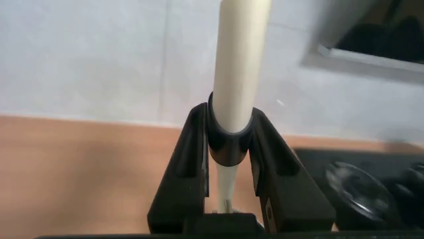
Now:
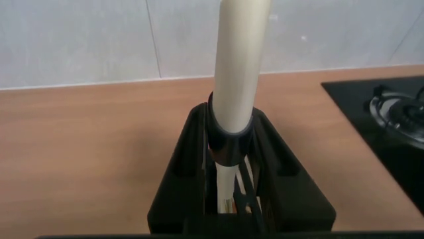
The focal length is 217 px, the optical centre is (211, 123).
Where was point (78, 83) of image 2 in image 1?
[78, 116]
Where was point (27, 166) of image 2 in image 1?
[27, 199]
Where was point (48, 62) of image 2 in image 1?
[55, 95]
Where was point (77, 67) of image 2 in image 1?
[81, 102]
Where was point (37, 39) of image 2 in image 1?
[52, 76]
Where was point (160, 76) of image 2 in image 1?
[156, 120]
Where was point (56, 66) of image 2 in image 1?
[62, 99]
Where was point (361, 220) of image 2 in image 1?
out of view
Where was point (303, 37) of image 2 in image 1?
[280, 106]
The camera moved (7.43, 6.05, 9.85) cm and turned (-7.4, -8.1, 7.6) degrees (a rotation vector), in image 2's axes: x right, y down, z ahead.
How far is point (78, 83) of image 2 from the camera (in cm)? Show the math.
In image 1: (78, 116)
Lens distortion: small
Corrected for the turn = (78, 116) rotated by (7.4, 8.1, -7.6) degrees = (115, 104)
Shift in x = 115 - 78 = 37 px
Pixels from centre = 115 - 211 = -96 px
Depth = (focal length * move right - pixels from centre * move ahead) / shift = (217 * 7.43 - (-96) * 9.85) / 37 = (1612.31 - (-945.6)) / 37 = 2557.91 / 37 = 69.1 cm
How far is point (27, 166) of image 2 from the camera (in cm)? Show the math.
In image 1: (27, 199)
Lens distortion: small
Corrected for the turn = (27, 199) rotated by (7.4, 8.1, -7.6) degrees = (88, 182)
Shift in x = 88 - 27 = 61 px
Pixels from centre = 88 - 211 = -123 px
Depth = (focal length * move right - pixels from centre * move ahead) / shift = (217 * 7.43 - (-123) * 9.85) / 61 = (1612.31 - (-1211.55)) / 61 = 2823.86 / 61 = 46.3 cm
